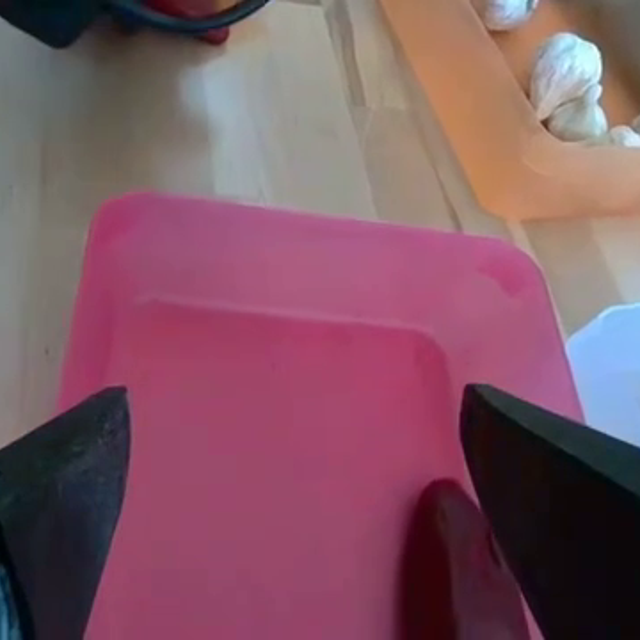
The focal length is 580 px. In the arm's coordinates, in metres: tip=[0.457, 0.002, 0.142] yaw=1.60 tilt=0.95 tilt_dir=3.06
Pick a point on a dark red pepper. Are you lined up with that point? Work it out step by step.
Dark red pepper: pixel (452, 552)
Where the gripper would land if lowered vertically: (204, 559)
Gap right in the picture ≈ 0.091 m
Gap up in the picture ≈ 0.001 m
Picture right, in the arm's axes = (cos(yaw), sin(yaw)) = (cos(1.60), sin(1.60)) = (-0.029, 1.000)
Picture up, in the arm's axes = (-sin(yaw), cos(yaw)) = (-1.000, -0.029)
Move = gap right × picture right + gap up × picture up = 0.091 × (-0.029, 1.000) + 0.001 × (-1.000, -0.029) = (-0.004, 0.091) m
Goal = tip + move = (0.457, 0.002) + (-0.004, 0.091) = (0.453, 0.093) m
Distance to move = √((-0.004)² + 0.091²) = 0.091 m
Lined up (within 0.02 m)? 0.091 ≥ 0.02, so no
